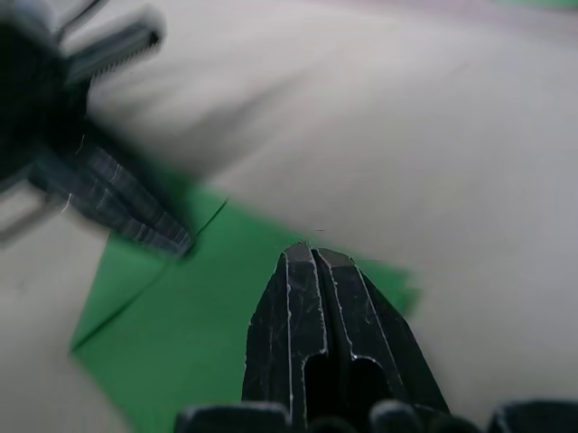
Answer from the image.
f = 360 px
Query: Which lies at a shorter distance from the camera: point (113, 388) or point (193, 268)?
Result: Point (113, 388)
Query: Which lies at a shorter distance from the camera: point (488, 395) or point (37, 332)?
Result: Point (488, 395)
Query: Along the viewing direction, how far away is point (95, 369)? Measure in millimetres.
Result: ~97 millimeters
Query: Depth reading at point (435, 350)? Measure in millimetres.
Result: ~84 millimeters
Query: Point (463, 321) is less than 200 millimeters from camera, true? Write 1 for yes and 0 for no.
Result: 1
Query: How much is the distance from point (193, 268) to point (37, 332)? Measure in millimetres.
Result: ~50 millimeters
Query: What is the distance between point (95, 369) and point (435, 350), measured point to point? Measure in millimetres.
Result: ~91 millimeters
